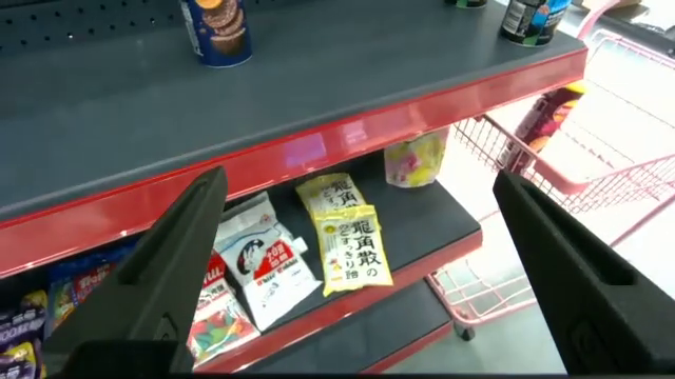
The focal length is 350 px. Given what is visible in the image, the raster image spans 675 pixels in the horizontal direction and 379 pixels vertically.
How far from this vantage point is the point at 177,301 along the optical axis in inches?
3.34

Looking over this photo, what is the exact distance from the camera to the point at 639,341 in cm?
6.6

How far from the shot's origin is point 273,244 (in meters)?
0.67

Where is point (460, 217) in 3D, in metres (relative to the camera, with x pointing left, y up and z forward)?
(-0.275, -0.049, 0.783)

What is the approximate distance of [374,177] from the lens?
853mm

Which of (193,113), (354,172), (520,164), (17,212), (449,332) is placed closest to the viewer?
(17,212)

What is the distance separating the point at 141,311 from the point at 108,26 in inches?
20.64

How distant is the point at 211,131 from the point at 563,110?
2.031 feet

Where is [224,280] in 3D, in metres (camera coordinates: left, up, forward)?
(0.205, -0.151, 0.613)

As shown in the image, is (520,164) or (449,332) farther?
(449,332)

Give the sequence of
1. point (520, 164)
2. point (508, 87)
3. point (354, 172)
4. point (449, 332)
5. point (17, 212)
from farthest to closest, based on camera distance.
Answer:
1. point (449, 332)
2. point (354, 172)
3. point (520, 164)
4. point (508, 87)
5. point (17, 212)

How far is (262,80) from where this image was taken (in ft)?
1.25

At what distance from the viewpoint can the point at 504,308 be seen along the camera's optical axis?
3.453 feet

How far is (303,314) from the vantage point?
0.63m

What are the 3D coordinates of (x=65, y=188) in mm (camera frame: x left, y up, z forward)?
(216, 6, 270)

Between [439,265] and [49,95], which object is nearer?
[49,95]

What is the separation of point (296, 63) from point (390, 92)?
0.12 meters

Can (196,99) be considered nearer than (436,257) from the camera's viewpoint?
Yes

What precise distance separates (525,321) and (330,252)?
34.03 inches

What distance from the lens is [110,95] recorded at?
1.195 feet

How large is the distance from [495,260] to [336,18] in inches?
43.66

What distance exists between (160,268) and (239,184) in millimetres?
238

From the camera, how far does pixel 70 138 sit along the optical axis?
31.4 cm
